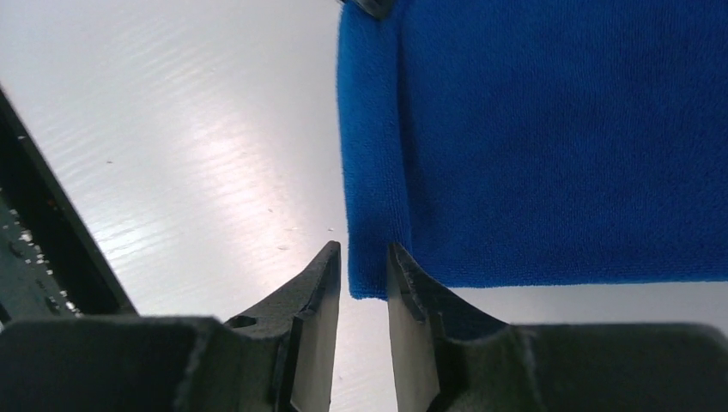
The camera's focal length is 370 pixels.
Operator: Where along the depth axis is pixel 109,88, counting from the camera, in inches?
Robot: Roughly 7.0 in.
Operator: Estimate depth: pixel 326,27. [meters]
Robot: Roughly 0.163 m.
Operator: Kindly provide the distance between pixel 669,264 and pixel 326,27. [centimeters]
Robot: Roughly 18.5 cm.
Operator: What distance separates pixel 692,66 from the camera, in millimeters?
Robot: Roughly 146 mm.
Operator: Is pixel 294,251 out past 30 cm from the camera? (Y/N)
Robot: N.
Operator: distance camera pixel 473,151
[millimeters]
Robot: Roughly 163 mm.
